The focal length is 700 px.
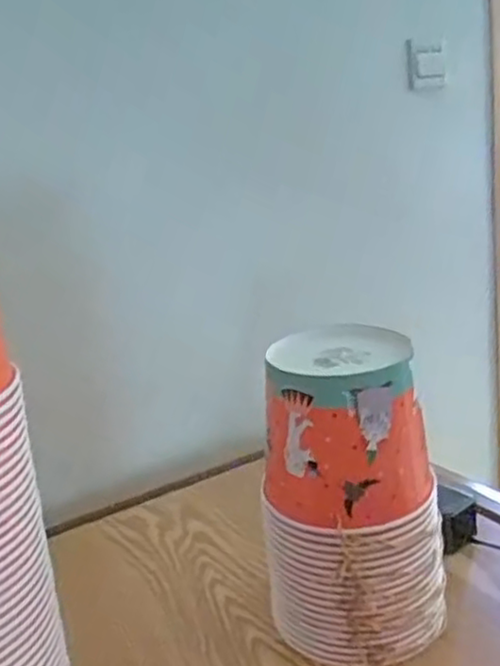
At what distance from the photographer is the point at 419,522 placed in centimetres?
60.2

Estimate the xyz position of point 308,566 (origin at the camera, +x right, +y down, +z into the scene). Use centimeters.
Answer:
(5.0, 19.9, 60.3)

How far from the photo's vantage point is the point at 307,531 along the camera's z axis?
0.600 meters

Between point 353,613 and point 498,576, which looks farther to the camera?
point 498,576

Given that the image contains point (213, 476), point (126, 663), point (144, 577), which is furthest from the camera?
point (213, 476)

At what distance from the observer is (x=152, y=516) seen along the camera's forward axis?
895 millimetres

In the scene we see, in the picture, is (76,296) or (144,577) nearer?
(144,577)

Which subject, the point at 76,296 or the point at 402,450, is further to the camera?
the point at 76,296

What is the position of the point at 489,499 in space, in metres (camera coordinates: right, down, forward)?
(0.288, 0.200, 0.842)

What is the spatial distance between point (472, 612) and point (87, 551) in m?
0.424

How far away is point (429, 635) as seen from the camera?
626 millimetres

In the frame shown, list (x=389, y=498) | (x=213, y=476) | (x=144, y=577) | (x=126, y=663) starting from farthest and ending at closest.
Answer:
(x=213, y=476) > (x=144, y=577) > (x=126, y=663) > (x=389, y=498)

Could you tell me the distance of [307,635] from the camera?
2.026ft

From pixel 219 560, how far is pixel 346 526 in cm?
25.4

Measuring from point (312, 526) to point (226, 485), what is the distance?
360mm

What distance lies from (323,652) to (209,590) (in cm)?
16.8

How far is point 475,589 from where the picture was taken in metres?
0.695

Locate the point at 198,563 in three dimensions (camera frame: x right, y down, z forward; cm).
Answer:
(-5.7, 25.6, 79.1)

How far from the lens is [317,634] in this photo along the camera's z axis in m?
0.612

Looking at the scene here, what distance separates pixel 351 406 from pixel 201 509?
39.7 cm

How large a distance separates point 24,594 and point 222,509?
1.280 feet

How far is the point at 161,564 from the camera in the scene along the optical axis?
31.67 inches

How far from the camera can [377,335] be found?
2.126ft
